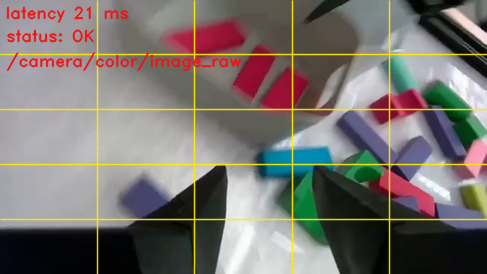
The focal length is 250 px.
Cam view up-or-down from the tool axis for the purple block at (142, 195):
down
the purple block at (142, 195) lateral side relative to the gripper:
left
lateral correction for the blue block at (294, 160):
3.7 centimeters right
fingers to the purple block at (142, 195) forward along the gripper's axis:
6.0 centimeters
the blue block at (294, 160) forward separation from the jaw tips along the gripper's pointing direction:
11.6 centimeters
